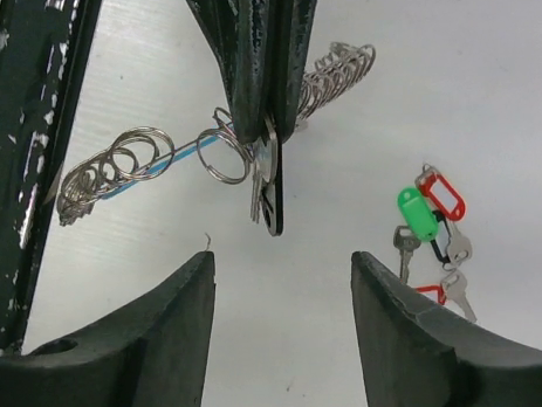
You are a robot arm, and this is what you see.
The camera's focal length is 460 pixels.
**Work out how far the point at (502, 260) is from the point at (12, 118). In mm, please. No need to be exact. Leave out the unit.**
411

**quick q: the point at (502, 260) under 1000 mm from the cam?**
Yes

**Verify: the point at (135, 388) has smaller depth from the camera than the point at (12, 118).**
Yes

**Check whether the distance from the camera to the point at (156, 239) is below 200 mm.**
No

